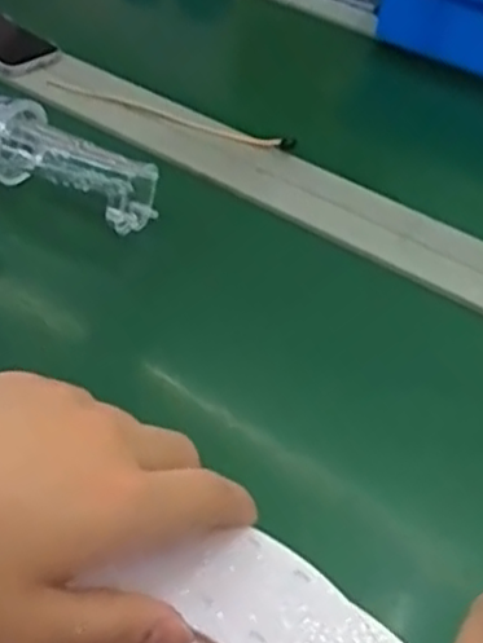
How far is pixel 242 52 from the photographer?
4.928ft

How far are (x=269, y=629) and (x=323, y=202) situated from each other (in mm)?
501

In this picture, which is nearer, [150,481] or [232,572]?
[150,481]

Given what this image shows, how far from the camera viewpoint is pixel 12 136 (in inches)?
27.81

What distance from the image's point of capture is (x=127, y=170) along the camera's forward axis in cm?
67.9

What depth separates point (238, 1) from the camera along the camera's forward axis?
1.365 m

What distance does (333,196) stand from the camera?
766 millimetres

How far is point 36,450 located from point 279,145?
57.4 centimetres

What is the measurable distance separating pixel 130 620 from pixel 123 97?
646mm

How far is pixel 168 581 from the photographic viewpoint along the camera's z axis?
0.317 m

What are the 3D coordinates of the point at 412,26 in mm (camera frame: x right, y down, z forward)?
(189, -329, 960)

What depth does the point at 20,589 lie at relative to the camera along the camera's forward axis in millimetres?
259

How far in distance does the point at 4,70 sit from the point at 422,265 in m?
0.468

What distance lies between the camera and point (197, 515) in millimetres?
301

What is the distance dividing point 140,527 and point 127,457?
23 millimetres

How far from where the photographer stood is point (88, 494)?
0.882 ft

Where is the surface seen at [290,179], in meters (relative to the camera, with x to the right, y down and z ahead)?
(0.044, -0.130, 0.780)

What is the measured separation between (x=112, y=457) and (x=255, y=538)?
0.082 metres

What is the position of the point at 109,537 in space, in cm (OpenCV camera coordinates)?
(-4.3, 6.9, 27.1)
